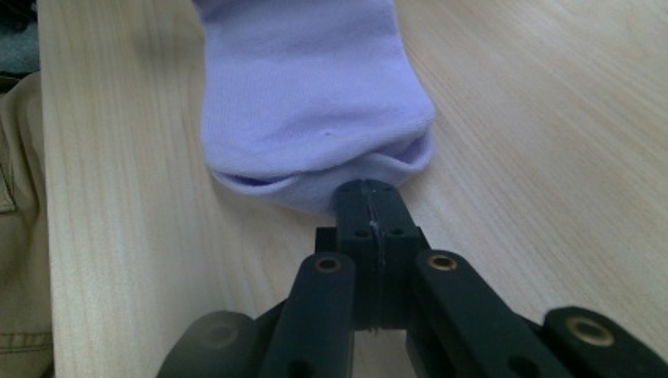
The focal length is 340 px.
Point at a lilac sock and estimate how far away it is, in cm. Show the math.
Location: (319, 109)
Endpoints: (204, 106), (430, 106)
Size in the image = 430 - 204 = 226 px
Actual size: about 7.6 cm
Depth = focal length * actual size / size in the image = 340 * 7.6 / 226 = 11.4 cm
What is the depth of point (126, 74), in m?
0.161
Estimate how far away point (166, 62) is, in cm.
16.2
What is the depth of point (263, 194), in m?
0.094
